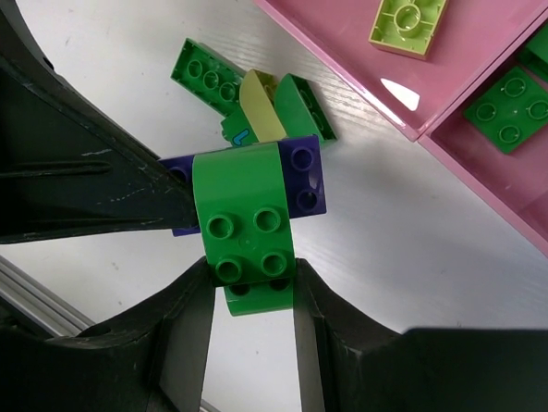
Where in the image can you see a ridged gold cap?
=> not in frame
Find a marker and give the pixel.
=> not in the image
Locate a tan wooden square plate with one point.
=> not found
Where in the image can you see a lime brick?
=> column 408, row 24
